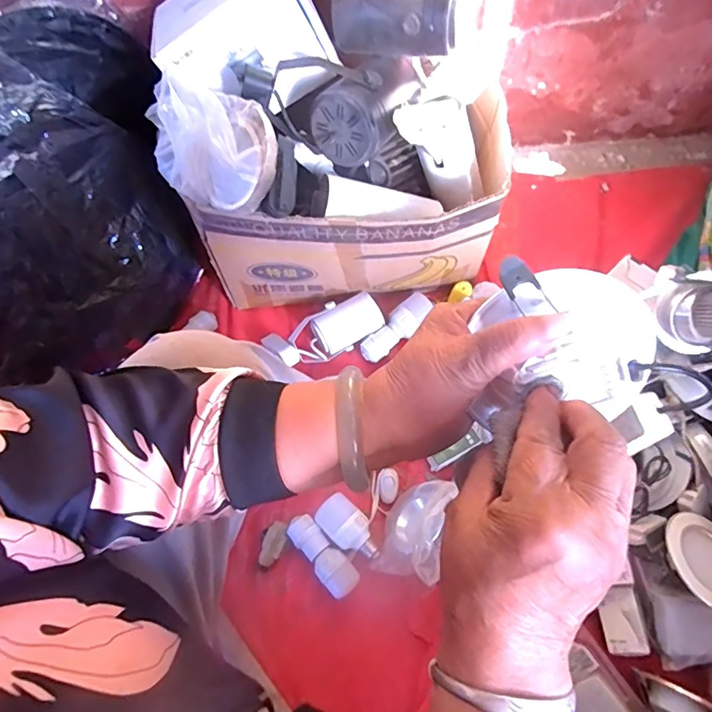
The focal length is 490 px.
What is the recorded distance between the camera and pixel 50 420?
0.890 ft

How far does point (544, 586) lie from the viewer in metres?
0.20

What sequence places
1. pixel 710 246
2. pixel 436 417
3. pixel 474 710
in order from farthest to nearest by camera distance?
pixel 710 246, pixel 436 417, pixel 474 710

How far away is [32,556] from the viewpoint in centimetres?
22.9

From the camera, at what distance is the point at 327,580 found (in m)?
0.71

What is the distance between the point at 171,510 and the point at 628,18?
3.043 feet

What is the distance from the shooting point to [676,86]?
875 millimetres

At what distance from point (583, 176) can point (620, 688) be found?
88.3cm

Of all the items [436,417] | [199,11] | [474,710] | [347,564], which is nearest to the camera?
[474,710]

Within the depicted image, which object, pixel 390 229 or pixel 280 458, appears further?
pixel 390 229

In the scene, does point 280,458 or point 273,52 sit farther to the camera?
point 273,52

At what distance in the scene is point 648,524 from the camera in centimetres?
66.8

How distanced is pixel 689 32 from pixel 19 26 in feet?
3.15

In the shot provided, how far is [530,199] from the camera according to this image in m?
0.98

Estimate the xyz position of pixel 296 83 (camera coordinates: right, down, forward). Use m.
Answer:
(-0.080, -0.362, 0.646)

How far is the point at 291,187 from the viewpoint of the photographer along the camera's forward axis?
0.61 m

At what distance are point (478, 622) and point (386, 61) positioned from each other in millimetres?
717

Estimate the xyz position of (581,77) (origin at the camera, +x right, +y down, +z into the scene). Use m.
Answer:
(0.392, -0.484, 0.849)

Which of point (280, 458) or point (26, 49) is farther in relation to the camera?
point (26, 49)

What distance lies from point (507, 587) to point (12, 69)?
2.508ft

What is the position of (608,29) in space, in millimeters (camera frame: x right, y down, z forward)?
(396, -512, 765)

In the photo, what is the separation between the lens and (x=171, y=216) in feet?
3.08

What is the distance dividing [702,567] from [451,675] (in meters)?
0.56
